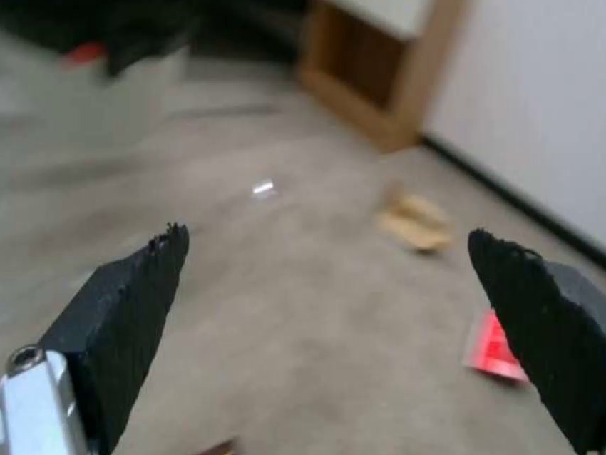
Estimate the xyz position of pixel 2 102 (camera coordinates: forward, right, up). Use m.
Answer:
(0.594, -0.518, 0.162)

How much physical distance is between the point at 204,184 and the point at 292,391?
1.109 feet

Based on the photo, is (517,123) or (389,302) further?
(517,123)

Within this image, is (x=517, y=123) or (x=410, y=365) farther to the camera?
(x=517, y=123)

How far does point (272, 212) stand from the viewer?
0.629 metres

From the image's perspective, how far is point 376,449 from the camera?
38.6 centimetres

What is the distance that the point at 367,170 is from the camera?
0.885m

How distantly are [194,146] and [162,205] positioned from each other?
7.12 inches

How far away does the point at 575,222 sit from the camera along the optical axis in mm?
1037

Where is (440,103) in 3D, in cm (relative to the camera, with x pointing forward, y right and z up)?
(111.7, 44.0, 29.9)

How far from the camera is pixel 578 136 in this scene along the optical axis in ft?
3.325

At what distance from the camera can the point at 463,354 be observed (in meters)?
0.535

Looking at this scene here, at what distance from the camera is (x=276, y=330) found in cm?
45.4

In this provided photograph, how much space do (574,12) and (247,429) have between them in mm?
1182

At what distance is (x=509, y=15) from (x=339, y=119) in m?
0.556

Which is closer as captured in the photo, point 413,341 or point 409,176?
point 413,341

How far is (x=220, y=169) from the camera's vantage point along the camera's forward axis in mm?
668

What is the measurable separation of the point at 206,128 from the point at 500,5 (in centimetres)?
91.3

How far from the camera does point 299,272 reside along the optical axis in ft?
1.783

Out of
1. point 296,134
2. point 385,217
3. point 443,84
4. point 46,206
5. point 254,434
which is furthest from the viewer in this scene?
point 443,84

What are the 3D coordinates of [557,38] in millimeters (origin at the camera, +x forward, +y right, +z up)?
(1001, 732, 407)

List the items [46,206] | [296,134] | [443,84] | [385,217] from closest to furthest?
1. [46,206]
2. [385,217]
3. [296,134]
4. [443,84]

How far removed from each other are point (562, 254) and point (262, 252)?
85.3 cm
